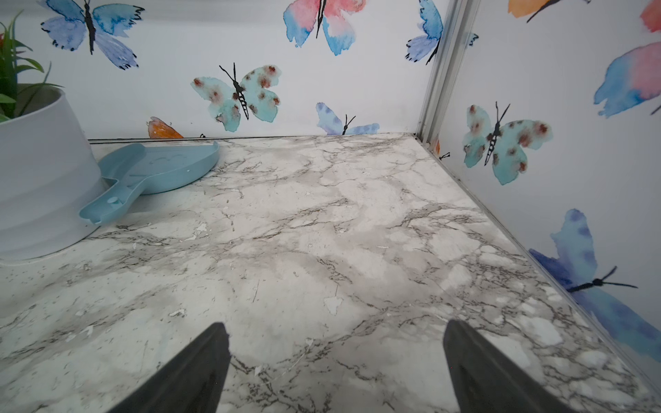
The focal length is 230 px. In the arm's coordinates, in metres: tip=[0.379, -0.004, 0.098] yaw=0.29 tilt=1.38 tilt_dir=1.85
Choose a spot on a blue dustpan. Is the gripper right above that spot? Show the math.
Blue dustpan: pixel (132, 162)
Going straight down, the gripper lands at: (325, 407)
Offset right in the image ≈ -0.295 m
Offset up in the image ≈ 0.259 m
Image right, in the arm's axes = (cos(yaw), sin(yaw)) = (cos(0.29), sin(0.29)) = (0.958, 0.286)
Image up, in the arm's axes = (-sin(yaw), cos(yaw)) = (-0.286, 0.958)
Move = offset right · image right + offset up · image up = -0.295 · (0.958, 0.286) + 0.259 · (-0.286, 0.958) = (-0.357, 0.164) m
Target = tip + move = (0.379, -0.004) + (-0.357, 0.164) = (0.022, 0.160) m
Length of the move = √((-0.357)² + 0.164²) = 0.393 m
Lined up (within 0.02 m)? 0.393 ≥ 0.02, so no
